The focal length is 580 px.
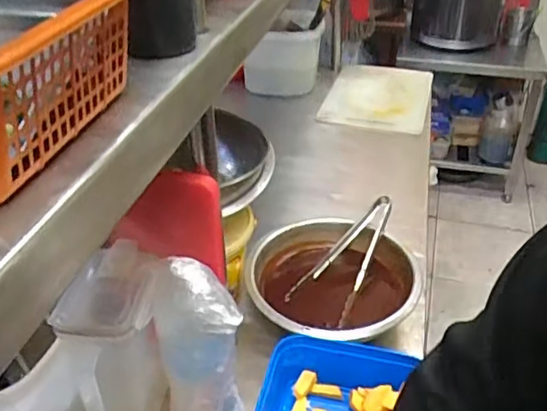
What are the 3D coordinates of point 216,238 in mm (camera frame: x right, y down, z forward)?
(-69, 40, 702)

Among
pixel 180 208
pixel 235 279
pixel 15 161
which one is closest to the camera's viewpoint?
pixel 15 161

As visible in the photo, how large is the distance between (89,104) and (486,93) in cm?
208.4

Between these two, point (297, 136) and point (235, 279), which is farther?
point (297, 136)

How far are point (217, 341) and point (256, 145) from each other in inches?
13.29

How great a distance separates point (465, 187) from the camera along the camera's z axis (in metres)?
2.397

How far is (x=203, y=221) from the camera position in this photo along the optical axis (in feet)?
2.235

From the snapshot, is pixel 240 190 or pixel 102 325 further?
pixel 240 190

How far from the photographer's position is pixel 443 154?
2.351 metres

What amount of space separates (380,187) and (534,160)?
4.860ft

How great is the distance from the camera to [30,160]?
1.095 ft

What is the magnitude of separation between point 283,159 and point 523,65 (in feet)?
4.367

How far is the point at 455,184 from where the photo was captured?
238.9 centimetres

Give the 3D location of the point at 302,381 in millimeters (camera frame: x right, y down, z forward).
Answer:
(37, 224, 742)

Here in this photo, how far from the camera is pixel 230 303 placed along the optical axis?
583 mm

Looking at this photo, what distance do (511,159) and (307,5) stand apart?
1223 millimetres

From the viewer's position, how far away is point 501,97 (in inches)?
87.45

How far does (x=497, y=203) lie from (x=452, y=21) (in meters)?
0.763

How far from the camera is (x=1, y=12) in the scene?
44.0 cm

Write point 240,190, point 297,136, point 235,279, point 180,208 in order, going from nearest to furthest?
1. point 180,208
2. point 240,190
3. point 235,279
4. point 297,136

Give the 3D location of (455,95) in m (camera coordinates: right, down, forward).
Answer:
(0.700, -0.422, 2.227)

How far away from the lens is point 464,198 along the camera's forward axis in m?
2.357
